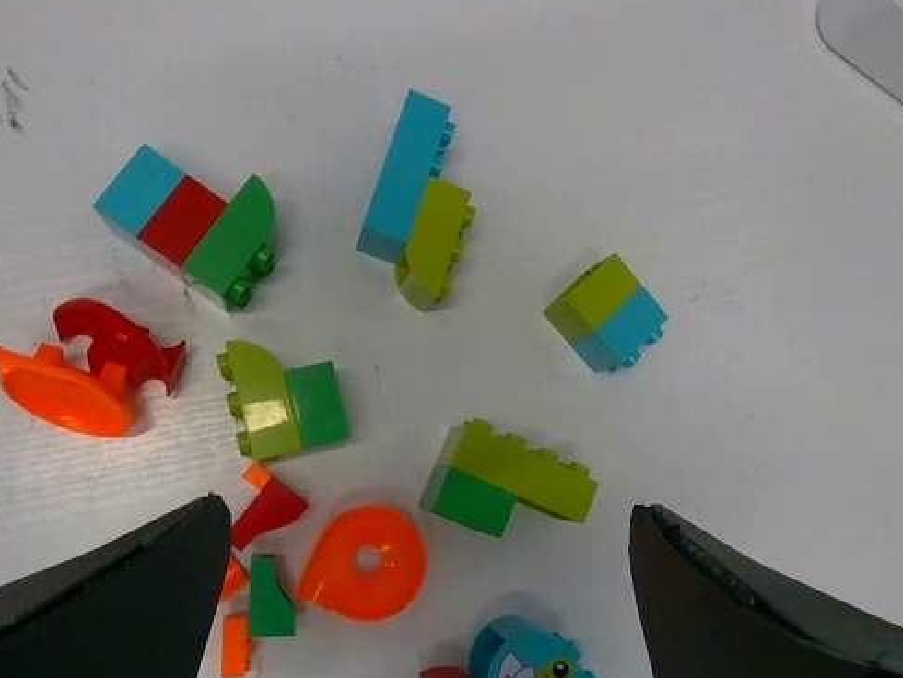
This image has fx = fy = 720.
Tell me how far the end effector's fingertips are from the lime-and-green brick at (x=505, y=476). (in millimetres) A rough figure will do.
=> 153 mm
